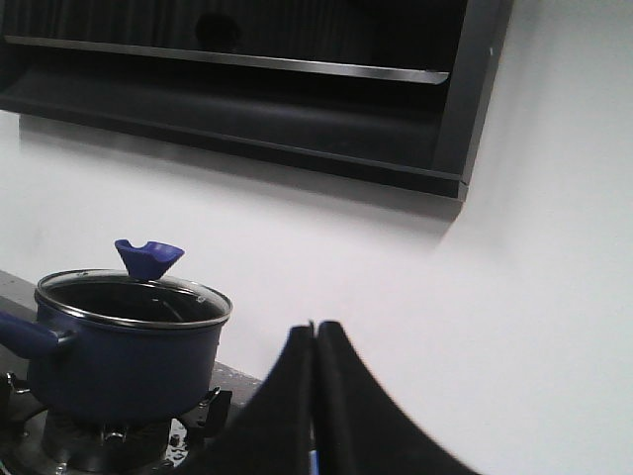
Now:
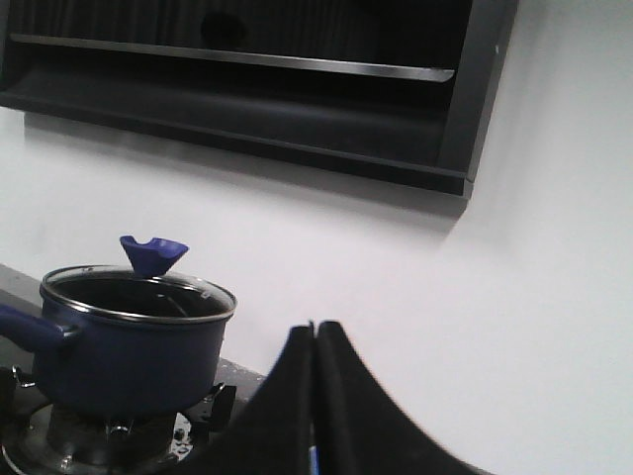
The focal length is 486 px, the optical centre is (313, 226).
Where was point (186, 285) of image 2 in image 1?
[181, 289]
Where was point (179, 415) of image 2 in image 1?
[174, 420]
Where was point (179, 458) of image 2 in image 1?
[174, 464]
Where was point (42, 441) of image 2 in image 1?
[36, 448]
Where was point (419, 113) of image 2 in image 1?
[415, 115]
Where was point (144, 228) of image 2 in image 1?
[139, 230]
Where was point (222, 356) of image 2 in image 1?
[217, 361]
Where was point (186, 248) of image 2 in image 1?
[181, 252]
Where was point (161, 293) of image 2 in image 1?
[156, 297]
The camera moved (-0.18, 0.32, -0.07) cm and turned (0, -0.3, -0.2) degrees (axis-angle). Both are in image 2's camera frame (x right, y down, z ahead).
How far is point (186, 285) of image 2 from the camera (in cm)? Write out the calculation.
Match in image 1: (181, 289)
Lens distortion: small
Corrected for the turn = (181, 289) rotated by (0, 0.3, 0.2) degrees = (184, 288)
Parallax in y = 288 - 285 = 3 px, too small to triangulate
Depth: about 49.7 cm
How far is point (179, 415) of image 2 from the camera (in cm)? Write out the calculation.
Match in image 1: (174, 420)
Lens distortion: small
Corrected for the turn = (174, 420) rotated by (0, 0.3, 0.2) degrees = (176, 419)
Parallax in y = 419 - 415 = 4 px, too small to triangulate
Depth: about 50.9 cm
